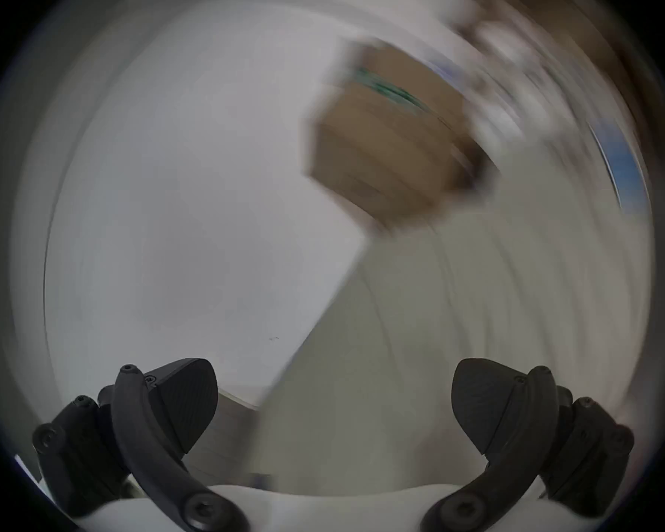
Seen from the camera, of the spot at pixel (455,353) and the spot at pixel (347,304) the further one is the spot at pixel (347,304).
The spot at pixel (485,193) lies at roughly 47 cm from the camera.
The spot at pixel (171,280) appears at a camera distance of 111 cm.
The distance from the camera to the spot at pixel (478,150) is 56 cm.
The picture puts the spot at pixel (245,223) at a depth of 112 cm.
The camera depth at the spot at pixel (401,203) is 84 cm.
